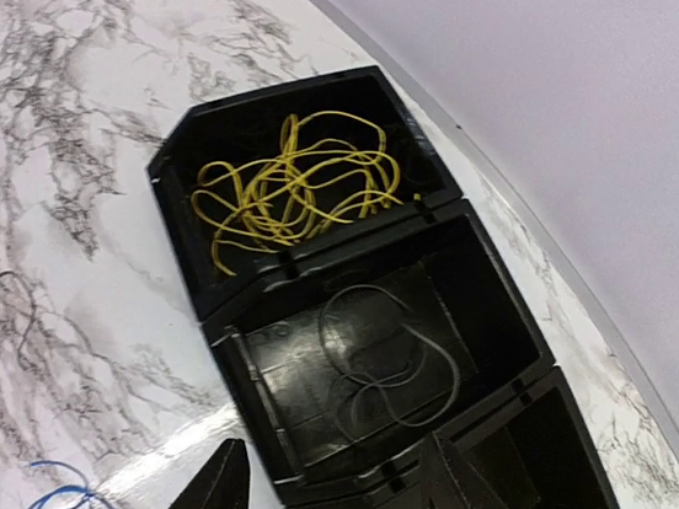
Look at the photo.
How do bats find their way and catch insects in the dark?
Many bats use echolocation, making high-pitched sounds and listening for the echoes.
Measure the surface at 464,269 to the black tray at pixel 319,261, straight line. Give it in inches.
4.3 inches
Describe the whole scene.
A row of joined black bins runs diagonally across a pale surface with grey veins, next to a plain light wall. One bin holds a tangle of yellow cord, the next holds a loose grey or dark strand, and a third is only partly in view. A bit of blue cord lies outside the bins in the lower left, and dark gripper fingers show at the bottom edge.
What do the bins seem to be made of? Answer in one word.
Plastic
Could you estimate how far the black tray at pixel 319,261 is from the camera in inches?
8.8 inches
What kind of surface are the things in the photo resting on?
A white, marble-patterned surface
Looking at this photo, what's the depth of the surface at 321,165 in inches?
12.6 inches
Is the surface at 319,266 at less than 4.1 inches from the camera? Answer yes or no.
no
